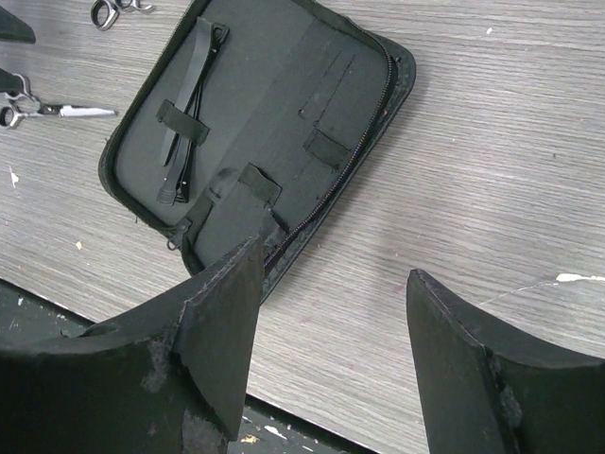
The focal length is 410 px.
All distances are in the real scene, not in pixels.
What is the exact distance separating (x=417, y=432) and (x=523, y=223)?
15.2cm

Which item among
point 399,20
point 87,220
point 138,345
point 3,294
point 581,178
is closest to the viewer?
point 138,345

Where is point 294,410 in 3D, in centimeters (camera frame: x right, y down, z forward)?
(-0.5, 13.4, 29.9)

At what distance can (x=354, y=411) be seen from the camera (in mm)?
281

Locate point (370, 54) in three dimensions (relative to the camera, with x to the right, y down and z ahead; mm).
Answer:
(45, -113, 264)

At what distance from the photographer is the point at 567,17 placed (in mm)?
235

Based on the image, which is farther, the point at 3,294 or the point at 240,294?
the point at 3,294

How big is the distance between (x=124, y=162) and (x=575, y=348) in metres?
0.349

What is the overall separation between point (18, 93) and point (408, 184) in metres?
0.391

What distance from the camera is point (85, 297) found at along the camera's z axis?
0.384 meters

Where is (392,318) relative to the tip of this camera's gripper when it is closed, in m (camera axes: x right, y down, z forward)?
(0.051, 0.044, 0.123)

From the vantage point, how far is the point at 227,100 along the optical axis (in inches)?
12.56

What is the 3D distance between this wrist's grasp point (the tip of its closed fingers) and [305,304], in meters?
0.154

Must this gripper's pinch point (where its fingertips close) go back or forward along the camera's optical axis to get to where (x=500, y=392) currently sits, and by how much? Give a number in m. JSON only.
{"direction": "back", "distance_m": 0.090}

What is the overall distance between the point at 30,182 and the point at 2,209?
0.153 ft

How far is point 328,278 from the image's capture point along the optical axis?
0.292 meters

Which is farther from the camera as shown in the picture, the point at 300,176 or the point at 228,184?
the point at 228,184

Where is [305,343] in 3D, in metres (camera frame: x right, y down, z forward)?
(0.003, 0.085, 0.297)

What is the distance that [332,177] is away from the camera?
261mm

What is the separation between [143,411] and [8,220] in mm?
452

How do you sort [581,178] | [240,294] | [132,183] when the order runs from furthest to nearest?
[132,183], [581,178], [240,294]

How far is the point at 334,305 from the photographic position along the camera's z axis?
11.38 inches

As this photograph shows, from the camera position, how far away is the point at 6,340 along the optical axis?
16.63 inches

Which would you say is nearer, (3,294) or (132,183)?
(132,183)

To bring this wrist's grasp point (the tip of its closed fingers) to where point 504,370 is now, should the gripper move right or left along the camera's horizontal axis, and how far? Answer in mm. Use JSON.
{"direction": "right", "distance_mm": 20}

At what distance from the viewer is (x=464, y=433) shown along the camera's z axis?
0.251 ft

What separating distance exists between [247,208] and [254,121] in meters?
0.065
